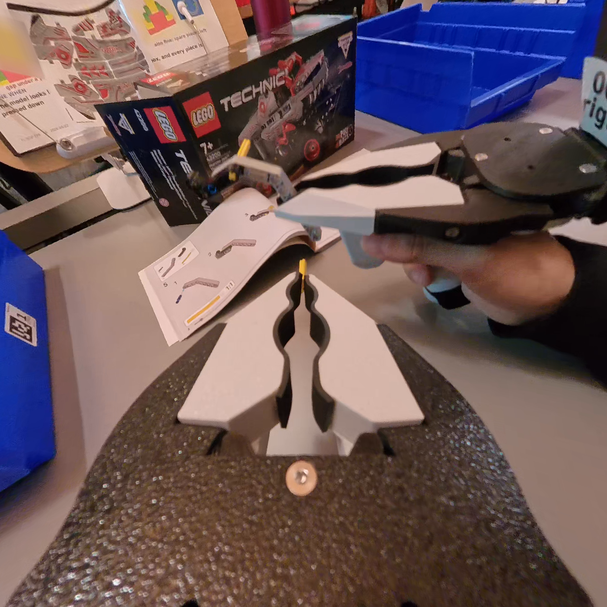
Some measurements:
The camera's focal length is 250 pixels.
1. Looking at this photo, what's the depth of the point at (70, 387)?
9 inches
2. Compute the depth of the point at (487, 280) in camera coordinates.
5 inches
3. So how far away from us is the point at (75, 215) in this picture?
16 inches
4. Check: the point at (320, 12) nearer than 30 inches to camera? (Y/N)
N
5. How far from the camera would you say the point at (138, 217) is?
15 inches
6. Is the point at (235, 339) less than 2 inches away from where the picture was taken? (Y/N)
N
